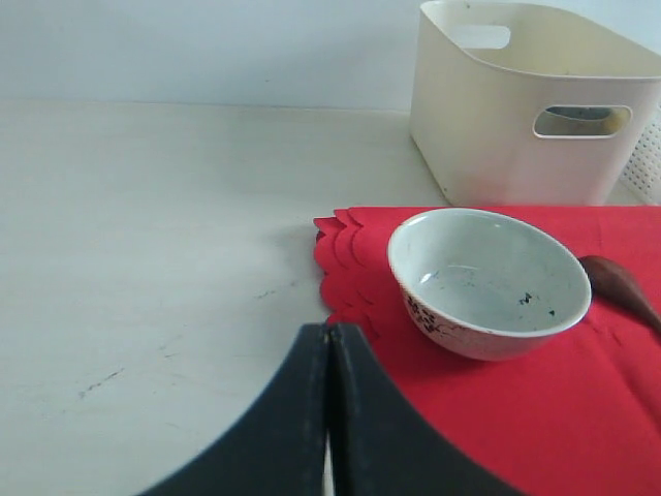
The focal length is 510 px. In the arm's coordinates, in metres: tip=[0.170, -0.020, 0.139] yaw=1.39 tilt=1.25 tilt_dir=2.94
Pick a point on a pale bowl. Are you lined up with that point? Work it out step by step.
Pale bowl: at (488, 280)
Going straight down, the gripper lands: below the image
Error right in the image ≈ 0.117 m
Error up in the image ≈ 0.179 m
Image right, in the arm's axes = (cos(yaw), sin(yaw)) = (cos(1.39), sin(1.39)) = (0.180, 0.984)
Image up, in the arm's axes = (-sin(yaw), cos(yaw)) = (-0.984, 0.180)
Move = error right · image right + error up · image up = 0.117 · (0.180, 0.984) + 0.179 · (-0.984, 0.180) = (-0.155, 0.147) m
New position = tip + move = (0.170, -0.020) + (-0.155, 0.147) = (0.015, 0.127) m
Distance to move = √((-0.155)² + 0.147²) = 0.214 m
Lined up (within 0.02 m)? 0.214 ≥ 0.02, so no
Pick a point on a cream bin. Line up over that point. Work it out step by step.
Cream bin: at (537, 103)
Going straight down, the gripper lands: below the image
Error right in the image ≈ 0.156 m
Error up in the image ≈ 0.279 m
Image right, in the arm's axes = (cos(yaw), sin(yaw)) = (cos(1.39), sin(1.39)) = (0.180, 0.984)
Image up, in the arm's axes = (-sin(yaw), cos(yaw)) = (-0.984, 0.180)
Move = error right · image right + error up · image up = 0.156 · (0.180, 0.984) + 0.279 · (-0.984, 0.180) = (-0.246, 0.204) m
New position = tip + move = (0.170, -0.020) + (-0.246, 0.204) = (-0.076, 0.184) m
Distance to move = √((-0.246)² + 0.204²) = 0.320 m
Lined up to begin with (within 0.02 m)? 0.320 ≥ 0.02, so no
